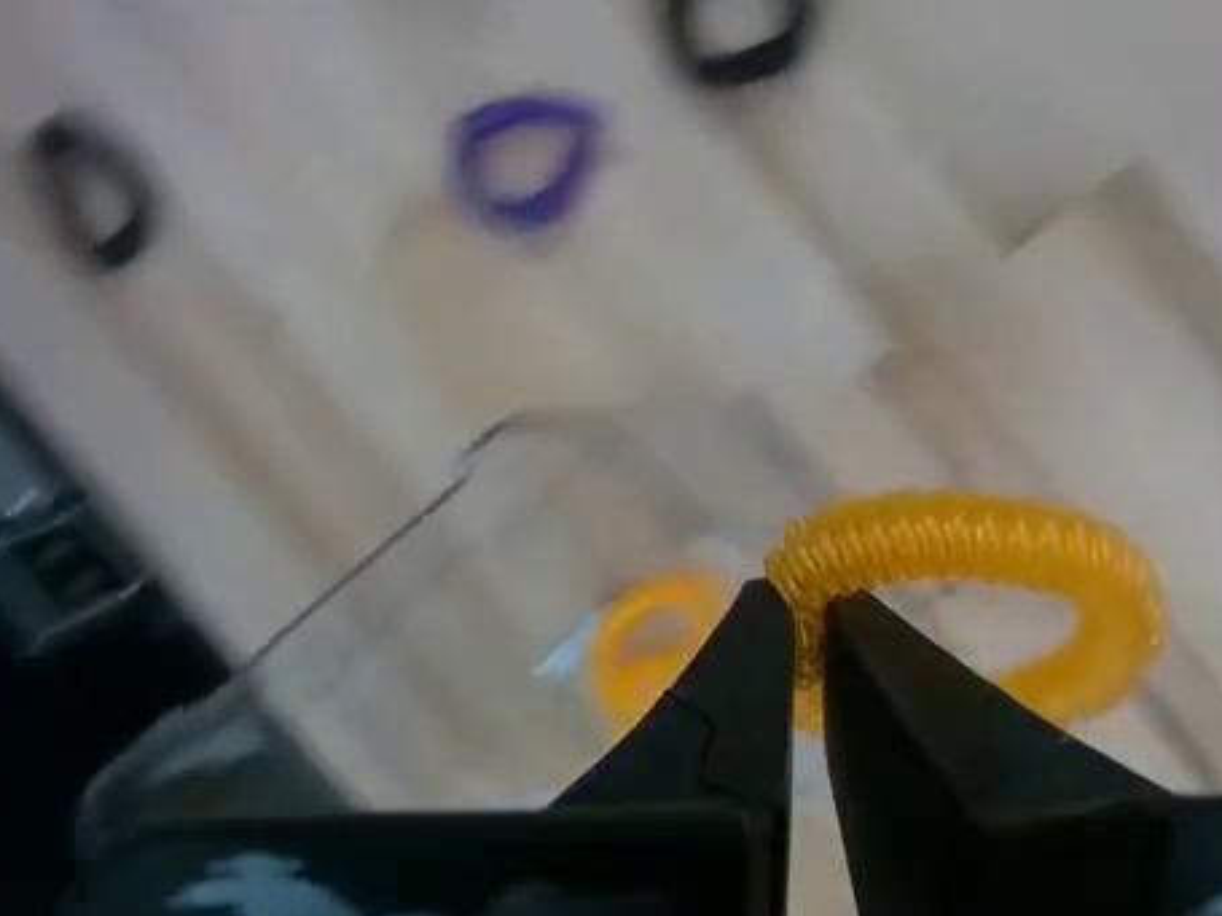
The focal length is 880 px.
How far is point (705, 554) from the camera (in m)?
0.31
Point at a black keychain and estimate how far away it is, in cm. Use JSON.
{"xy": [76, 157], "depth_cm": 34.6}
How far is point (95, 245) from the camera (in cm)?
35.5
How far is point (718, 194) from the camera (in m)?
0.28
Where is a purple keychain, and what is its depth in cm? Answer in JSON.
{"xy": [522, 213], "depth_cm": 29.7}
